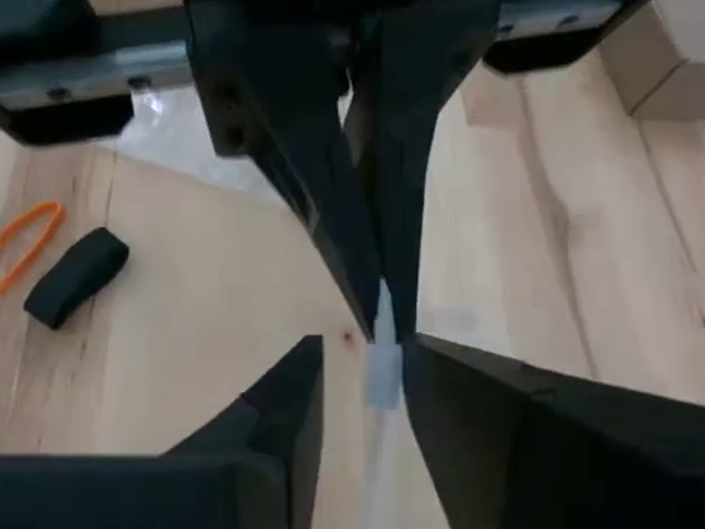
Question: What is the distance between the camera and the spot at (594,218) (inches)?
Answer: Approx. 12.9 in

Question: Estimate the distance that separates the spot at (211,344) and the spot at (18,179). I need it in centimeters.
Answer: Approx. 15.8 cm

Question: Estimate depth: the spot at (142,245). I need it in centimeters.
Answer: Approx. 27.3 cm

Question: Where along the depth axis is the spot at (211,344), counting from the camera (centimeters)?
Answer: Approx. 25.7 cm

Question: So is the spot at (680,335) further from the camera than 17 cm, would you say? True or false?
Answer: True

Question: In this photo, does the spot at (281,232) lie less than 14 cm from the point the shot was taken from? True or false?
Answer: False

